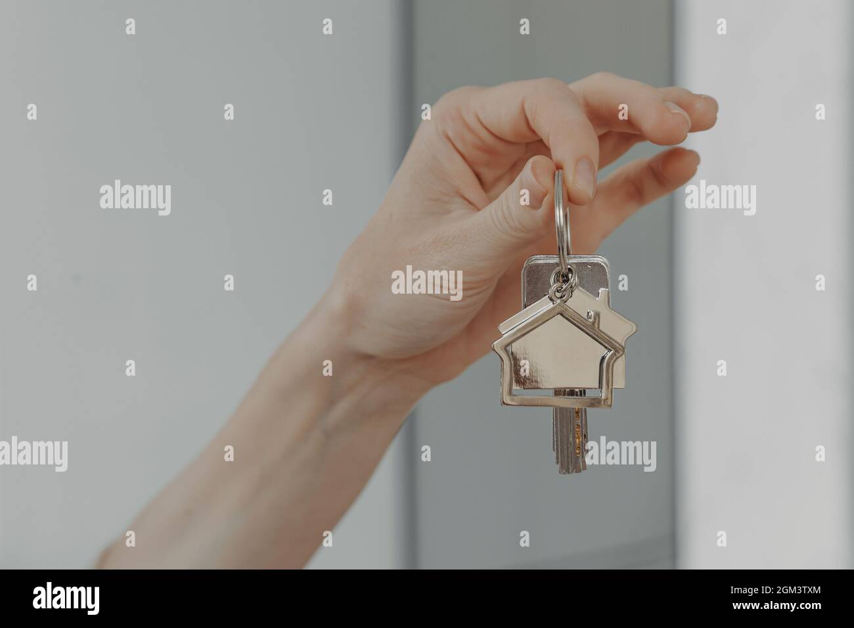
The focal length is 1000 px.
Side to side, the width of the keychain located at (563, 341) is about two inches.
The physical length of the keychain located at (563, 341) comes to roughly four inches.
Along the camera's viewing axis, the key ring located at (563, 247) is twelve inches out.
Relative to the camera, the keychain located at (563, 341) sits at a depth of twelve inches.
